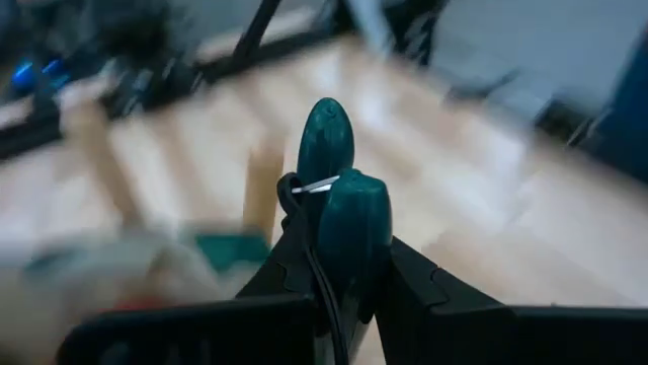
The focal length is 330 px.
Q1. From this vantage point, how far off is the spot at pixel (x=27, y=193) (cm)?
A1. 41.6

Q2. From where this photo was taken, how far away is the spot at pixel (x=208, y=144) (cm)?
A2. 44.8

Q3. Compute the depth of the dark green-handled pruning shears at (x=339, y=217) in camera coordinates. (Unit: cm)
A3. 7.4

